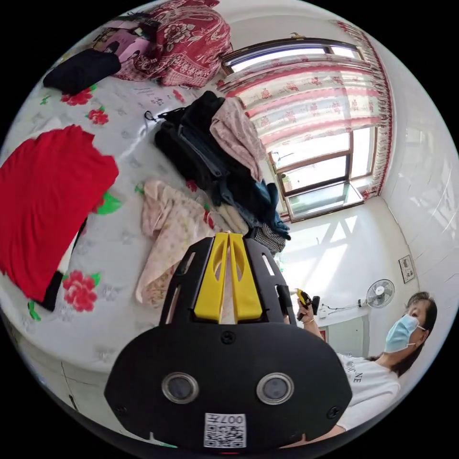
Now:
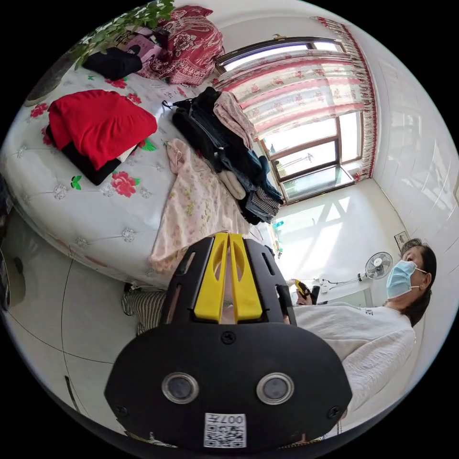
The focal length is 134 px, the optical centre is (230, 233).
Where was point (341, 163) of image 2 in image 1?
[350, 179]
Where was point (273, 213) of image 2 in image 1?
[279, 250]
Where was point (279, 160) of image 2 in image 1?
[286, 173]
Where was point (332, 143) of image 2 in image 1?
[343, 158]
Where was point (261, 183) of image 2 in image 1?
[269, 222]
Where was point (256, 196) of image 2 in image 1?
[261, 233]
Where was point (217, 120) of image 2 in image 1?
[216, 144]
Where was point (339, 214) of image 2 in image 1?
[344, 234]
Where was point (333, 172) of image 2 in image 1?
[341, 188]
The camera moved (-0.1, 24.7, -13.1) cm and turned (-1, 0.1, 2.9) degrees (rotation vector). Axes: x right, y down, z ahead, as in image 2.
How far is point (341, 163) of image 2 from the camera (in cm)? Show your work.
In image 1: (350, 179)
Lens distortion: too large to triangulate
Depth ≈ 197.4 cm
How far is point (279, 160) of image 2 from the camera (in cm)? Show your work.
In image 1: (286, 173)
Lens distortion: too large to triangulate
Depth ≈ 225.7 cm
